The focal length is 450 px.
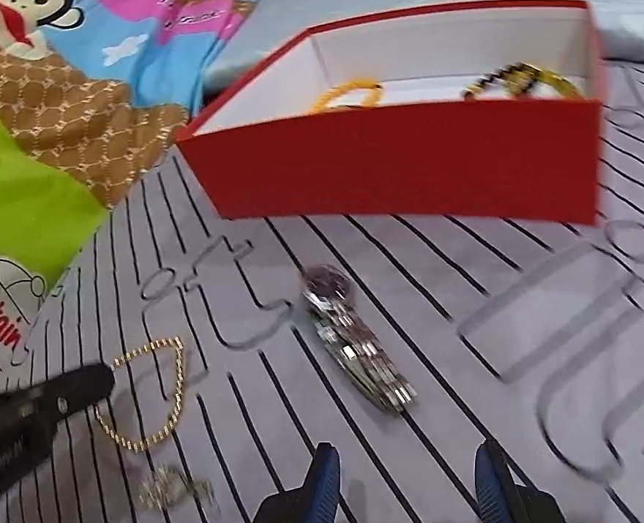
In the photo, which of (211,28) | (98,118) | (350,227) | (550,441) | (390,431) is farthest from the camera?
(211,28)

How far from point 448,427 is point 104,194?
457mm

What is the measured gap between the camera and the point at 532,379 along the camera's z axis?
0.479 feet

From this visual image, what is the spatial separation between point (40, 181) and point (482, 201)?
16.30 inches

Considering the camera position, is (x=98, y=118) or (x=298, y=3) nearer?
(x=98, y=118)

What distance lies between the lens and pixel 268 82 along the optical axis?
32.9cm

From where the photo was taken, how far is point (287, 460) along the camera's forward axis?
0.163m

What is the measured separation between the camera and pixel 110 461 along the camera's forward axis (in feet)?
0.651

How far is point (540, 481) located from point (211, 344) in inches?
6.49

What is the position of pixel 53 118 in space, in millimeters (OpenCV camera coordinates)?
(-307, -172, 432)

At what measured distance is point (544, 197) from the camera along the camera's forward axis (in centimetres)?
18.5

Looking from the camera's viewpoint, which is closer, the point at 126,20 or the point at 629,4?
the point at 629,4

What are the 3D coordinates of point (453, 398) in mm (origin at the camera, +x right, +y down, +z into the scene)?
(47, 49, 154)

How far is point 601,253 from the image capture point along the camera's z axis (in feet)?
0.559

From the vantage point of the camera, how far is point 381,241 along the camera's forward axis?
225mm

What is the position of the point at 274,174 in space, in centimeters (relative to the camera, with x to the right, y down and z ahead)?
(-2.7, -4.8, 24.8)

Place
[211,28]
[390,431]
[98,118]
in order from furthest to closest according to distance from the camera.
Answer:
[211,28] → [98,118] → [390,431]

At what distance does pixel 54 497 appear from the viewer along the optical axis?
0.650ft

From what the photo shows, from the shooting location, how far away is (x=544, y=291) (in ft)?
0.553

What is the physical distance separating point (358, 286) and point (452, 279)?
0.044m

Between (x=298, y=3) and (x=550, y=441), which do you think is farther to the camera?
(x=298, y=3)

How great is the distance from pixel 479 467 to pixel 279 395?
101 millimetres

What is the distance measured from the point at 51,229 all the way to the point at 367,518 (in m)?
0.387
